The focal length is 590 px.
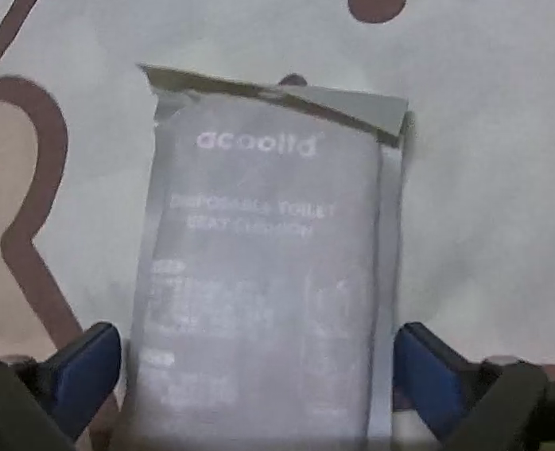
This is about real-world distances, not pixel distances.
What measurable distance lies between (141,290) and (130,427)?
3.3 cm

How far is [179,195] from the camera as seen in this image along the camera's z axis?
14.4 centimetres

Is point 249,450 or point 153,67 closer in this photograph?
point 249,450

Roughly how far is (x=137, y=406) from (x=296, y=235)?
0.180 feet

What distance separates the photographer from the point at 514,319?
0.497 feet

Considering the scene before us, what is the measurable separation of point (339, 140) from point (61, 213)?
0.101 m

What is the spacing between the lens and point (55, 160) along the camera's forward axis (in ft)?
0.655

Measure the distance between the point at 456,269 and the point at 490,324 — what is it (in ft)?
0.060

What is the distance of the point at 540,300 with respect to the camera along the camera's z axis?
151mm

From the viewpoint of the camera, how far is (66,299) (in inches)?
7.15

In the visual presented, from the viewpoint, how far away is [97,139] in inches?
7.83

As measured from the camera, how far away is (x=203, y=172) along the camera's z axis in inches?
5.68

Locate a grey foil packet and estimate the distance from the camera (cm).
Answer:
(265, 239), 13.9 cm

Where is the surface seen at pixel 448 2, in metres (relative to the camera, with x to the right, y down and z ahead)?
(0.058, -0.074, 0.183)

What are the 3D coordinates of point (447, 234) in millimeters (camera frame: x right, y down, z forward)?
(48, 3, 163)

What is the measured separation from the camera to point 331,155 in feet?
0.473

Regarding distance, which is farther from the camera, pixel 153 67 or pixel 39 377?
pixel 153 67

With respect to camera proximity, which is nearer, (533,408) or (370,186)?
(533,408)
